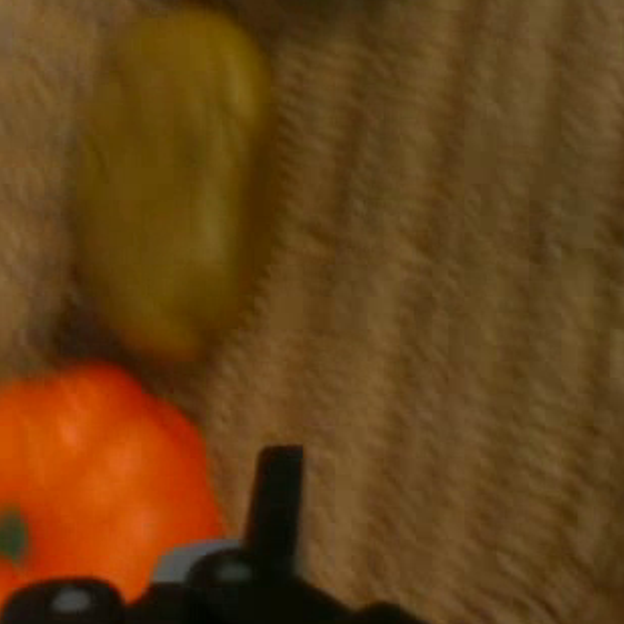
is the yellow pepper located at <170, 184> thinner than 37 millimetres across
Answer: Nope
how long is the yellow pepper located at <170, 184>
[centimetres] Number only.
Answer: 9.3
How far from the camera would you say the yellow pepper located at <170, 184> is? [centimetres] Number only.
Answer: 30.3
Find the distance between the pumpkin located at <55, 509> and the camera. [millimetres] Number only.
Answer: 298
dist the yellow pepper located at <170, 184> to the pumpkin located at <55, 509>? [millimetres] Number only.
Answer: 84
